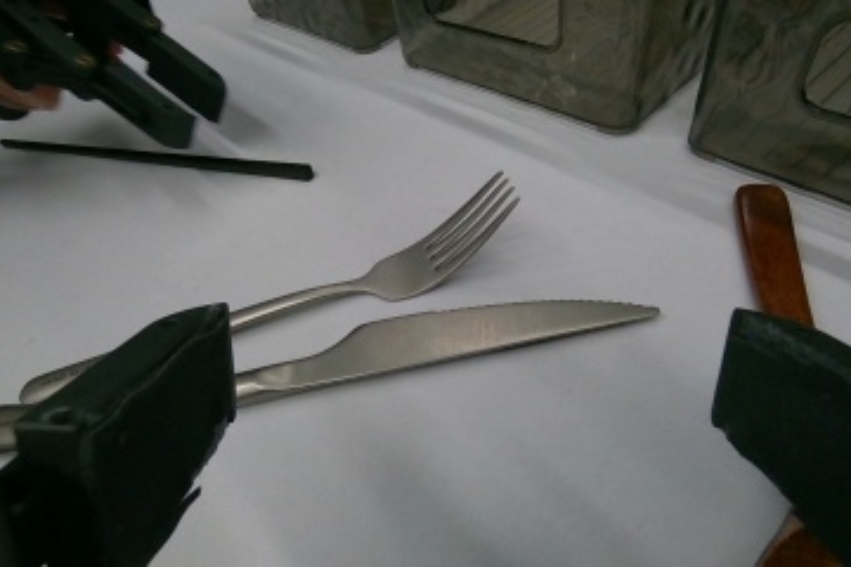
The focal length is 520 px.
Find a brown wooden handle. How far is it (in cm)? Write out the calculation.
Position in the image: (774, 268)
Opposite edges: (749, 261), (797, 251)
Span in pixels = sqrt((797 - 749)^2 + (261 - 251)^2) = 49 px
Physical span ≈ 1.5 cm
Depth = focal length * physical span / span in pixels = 520 * 1.5 / 49 = 15.9 cm
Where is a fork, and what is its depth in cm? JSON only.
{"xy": [407, 272], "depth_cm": 19.1}
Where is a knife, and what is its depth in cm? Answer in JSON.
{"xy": [433, 336], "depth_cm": 16.9}
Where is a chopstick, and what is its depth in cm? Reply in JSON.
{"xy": [282, 171], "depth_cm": 25.1}
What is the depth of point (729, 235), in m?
0.176
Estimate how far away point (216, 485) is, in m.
0.153
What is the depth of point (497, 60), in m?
0.246
